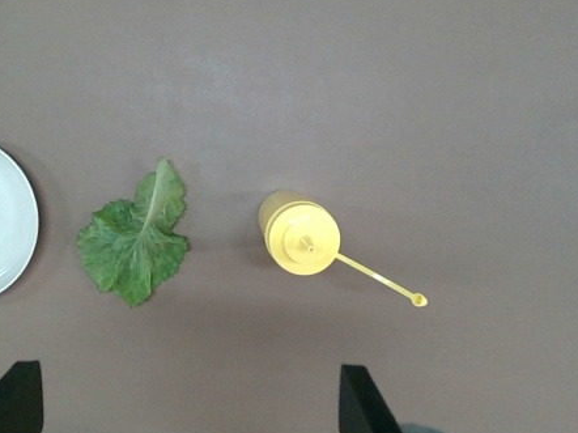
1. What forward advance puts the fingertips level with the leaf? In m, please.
0.418 m
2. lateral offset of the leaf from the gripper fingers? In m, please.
0.098 m left
